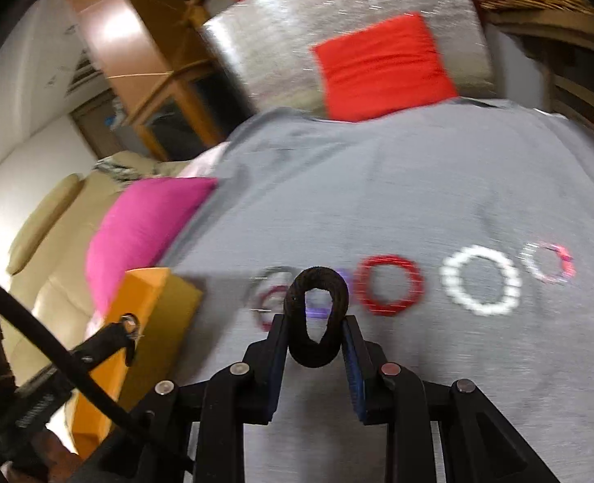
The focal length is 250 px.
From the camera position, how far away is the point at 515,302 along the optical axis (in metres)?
0.135

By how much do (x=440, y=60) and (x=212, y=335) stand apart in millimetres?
873

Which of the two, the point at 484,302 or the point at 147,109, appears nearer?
the point at 484,302

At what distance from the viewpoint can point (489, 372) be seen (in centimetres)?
11.4

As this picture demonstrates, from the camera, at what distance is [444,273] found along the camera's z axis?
18.4 centimetres

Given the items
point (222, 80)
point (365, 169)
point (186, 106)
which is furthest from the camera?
point (222, 80)

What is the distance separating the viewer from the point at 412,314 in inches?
6.92

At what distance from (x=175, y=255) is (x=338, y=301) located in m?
0.440

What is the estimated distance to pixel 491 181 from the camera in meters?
0.227

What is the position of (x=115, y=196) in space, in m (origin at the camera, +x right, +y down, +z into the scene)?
(-0.721, -0.187, 0.797)

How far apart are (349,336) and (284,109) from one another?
676 mm

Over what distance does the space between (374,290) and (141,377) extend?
28.3cm

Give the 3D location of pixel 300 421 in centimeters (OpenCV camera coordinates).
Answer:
(0.1, 13.6, 15.5)

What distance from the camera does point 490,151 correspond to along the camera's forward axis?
0.867 ft

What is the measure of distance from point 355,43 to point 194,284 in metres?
0.838

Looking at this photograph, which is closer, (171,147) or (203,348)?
(203,348)

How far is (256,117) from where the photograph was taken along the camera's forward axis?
0.640 metres

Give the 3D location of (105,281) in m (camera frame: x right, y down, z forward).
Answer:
(-0.402, 0.075, 0.407)

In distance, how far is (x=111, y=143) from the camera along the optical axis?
333.6 centimetres

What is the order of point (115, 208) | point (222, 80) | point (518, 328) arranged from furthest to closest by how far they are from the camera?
point (222, 80) > point (115, 208) > point (518, 328)

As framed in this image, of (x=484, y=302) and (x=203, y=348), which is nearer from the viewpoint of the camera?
(x=484, y=302)

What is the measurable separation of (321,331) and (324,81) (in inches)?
31.78

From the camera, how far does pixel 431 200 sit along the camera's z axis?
0.252 metres
